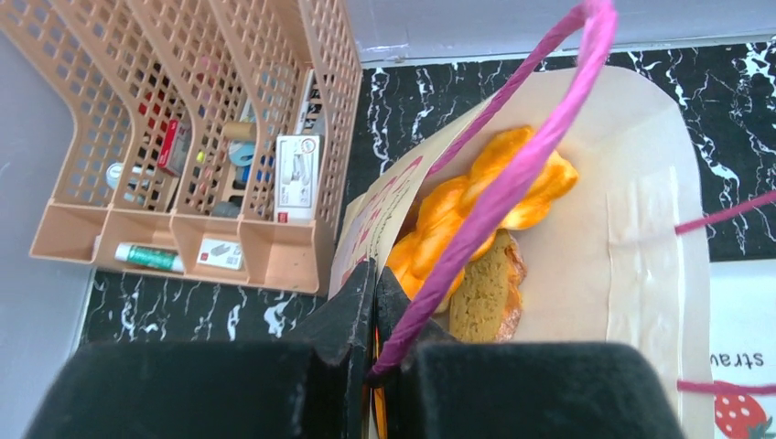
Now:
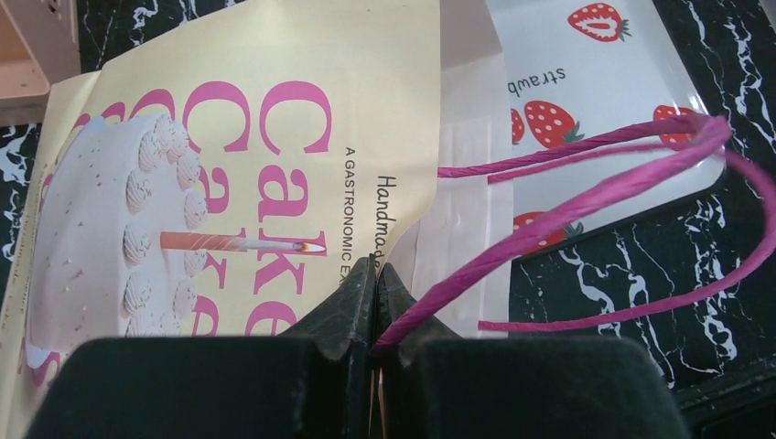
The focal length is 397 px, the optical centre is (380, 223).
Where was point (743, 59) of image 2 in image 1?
out of view
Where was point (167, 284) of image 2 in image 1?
out of view
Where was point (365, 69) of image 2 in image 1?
out of view
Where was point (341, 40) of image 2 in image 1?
out of view
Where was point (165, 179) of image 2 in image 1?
out of view
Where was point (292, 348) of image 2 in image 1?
on the gripper
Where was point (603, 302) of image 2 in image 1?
out of view
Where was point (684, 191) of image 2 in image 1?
out of view
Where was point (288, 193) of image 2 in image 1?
out of view
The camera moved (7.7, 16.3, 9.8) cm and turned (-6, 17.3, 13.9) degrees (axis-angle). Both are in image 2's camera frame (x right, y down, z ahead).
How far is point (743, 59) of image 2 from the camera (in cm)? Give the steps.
Match in image 1: out of view, so can't triangulate
Depth by eye ≈ 42.9 cm
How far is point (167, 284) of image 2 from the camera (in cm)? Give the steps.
Match in image 1: out of view, so can't triangulate
Depth by eye ≈ 15.2 cm
